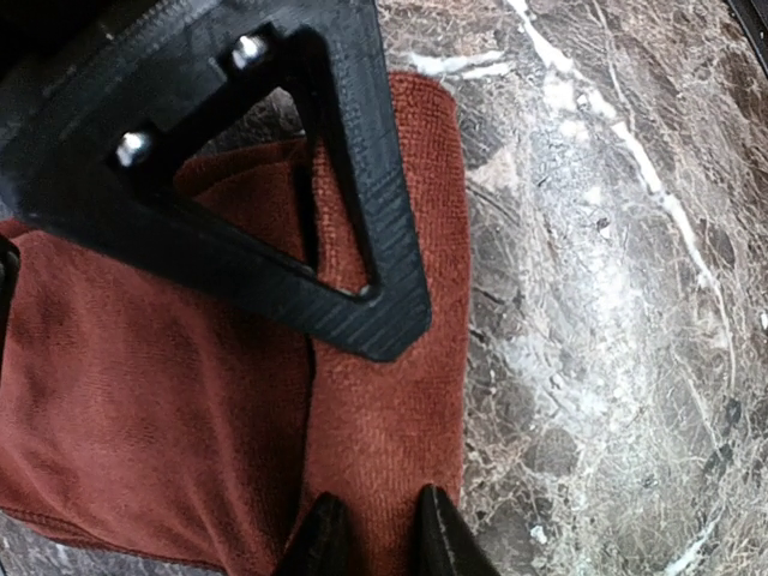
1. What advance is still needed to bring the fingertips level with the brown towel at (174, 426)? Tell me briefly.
25 mm.
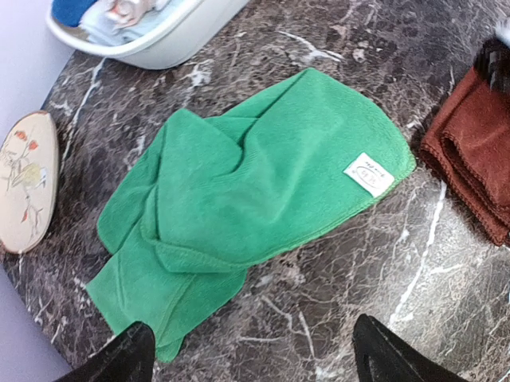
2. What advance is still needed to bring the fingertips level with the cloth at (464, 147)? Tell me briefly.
106 mm.
